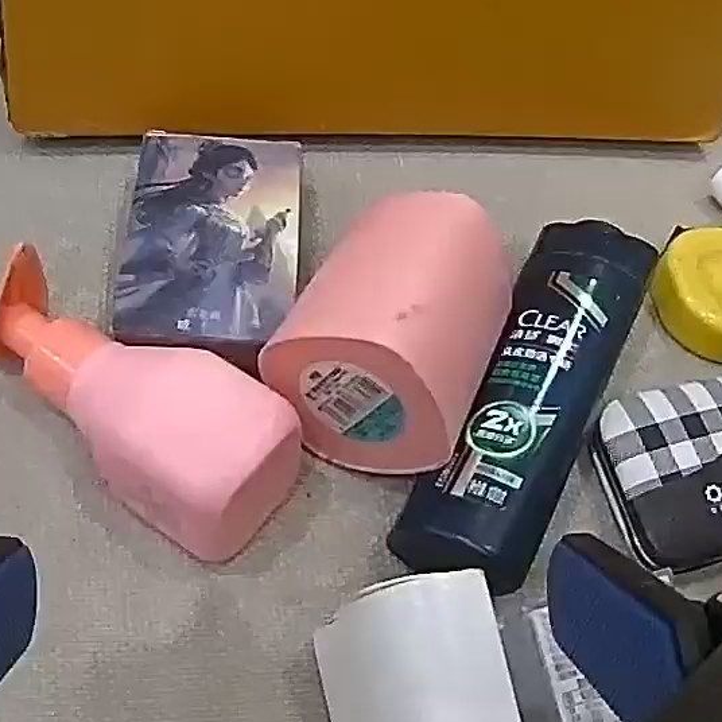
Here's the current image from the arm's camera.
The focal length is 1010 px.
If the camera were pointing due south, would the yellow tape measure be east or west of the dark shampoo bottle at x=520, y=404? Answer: West
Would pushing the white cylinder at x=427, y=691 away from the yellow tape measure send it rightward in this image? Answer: No
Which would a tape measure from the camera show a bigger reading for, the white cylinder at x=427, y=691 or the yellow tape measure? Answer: The yellow tape measure
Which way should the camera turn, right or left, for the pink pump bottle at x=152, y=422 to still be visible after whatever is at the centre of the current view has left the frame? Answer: Left
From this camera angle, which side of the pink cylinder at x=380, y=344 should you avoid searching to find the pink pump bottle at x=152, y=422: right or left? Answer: Right
